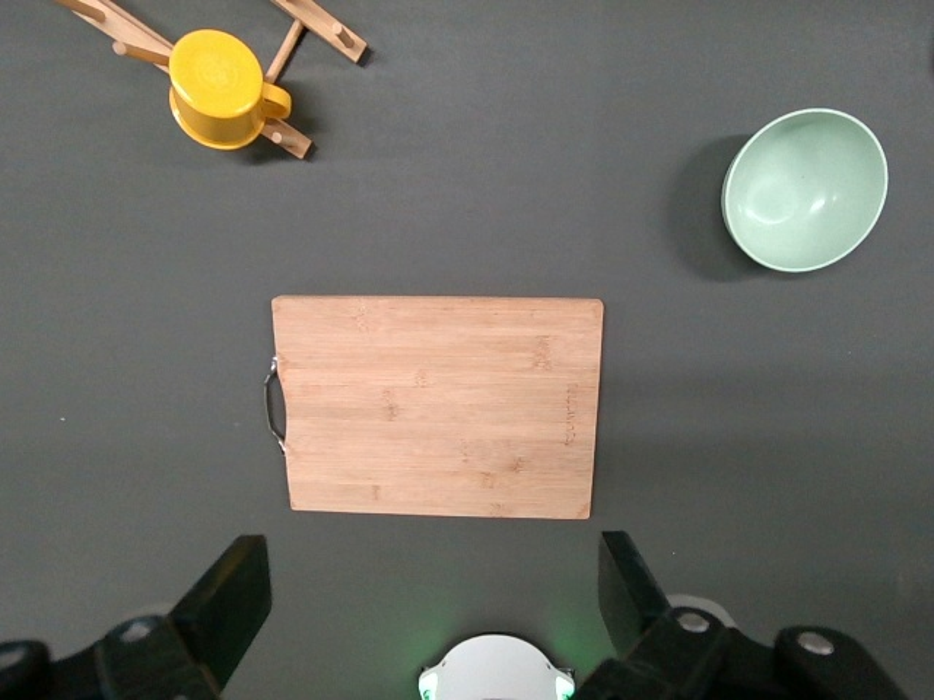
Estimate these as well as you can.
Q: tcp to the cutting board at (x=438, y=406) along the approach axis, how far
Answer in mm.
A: 421 mm
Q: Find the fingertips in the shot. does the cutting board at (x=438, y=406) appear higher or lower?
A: higher
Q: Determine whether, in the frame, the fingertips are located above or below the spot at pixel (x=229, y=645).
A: above
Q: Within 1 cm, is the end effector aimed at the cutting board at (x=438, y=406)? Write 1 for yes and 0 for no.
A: 0
